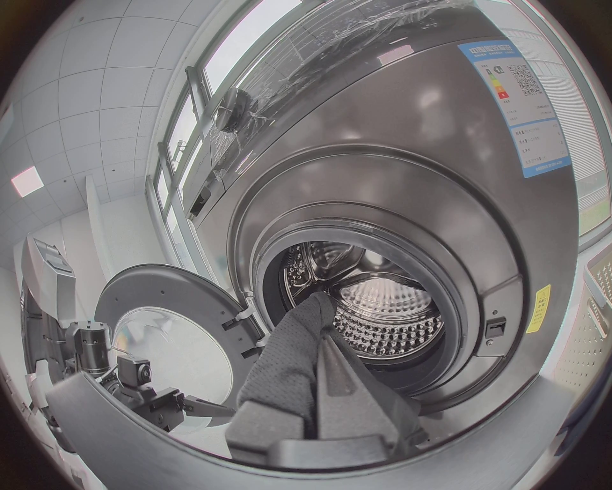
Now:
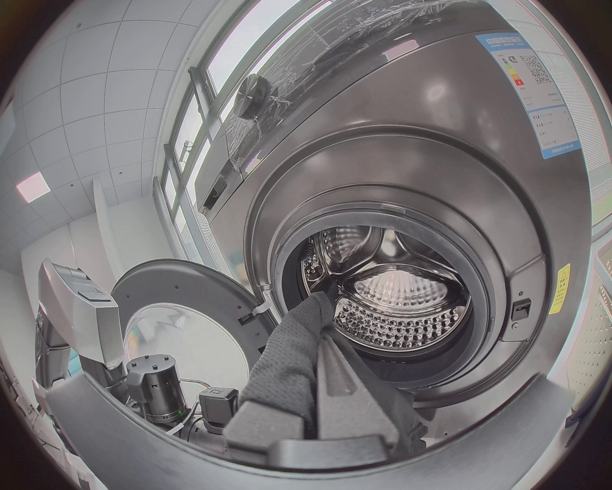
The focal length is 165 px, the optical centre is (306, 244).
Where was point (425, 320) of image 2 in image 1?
[409, 327]
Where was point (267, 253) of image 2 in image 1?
[249, 262]
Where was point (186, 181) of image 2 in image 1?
[179, 180]
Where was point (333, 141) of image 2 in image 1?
[306, 158]
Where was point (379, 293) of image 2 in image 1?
[364, 299]
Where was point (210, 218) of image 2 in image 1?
[196, 224]
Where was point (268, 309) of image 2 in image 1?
[251, 315]
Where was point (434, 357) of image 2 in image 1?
[414, 365]
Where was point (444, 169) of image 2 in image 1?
[414, 189]
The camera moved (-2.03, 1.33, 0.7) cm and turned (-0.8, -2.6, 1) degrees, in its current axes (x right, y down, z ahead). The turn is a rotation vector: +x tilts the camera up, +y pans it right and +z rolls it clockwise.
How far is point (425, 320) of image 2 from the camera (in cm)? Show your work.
Match in image 1: (409, 327)
Lens distortion: too large to triangulate
Estimated depth: about 39.0 cm
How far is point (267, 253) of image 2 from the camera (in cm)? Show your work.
Match in image 1: (249, 262)
Lens distortion: small
Without the rotation = (249, 262) rotated by (0.8, 2.6, -1) degrees = (258, 260)
Shift in x = 258 - 267 = -9 px, too small to triangulate
Estimated depth: about 27.7 cm
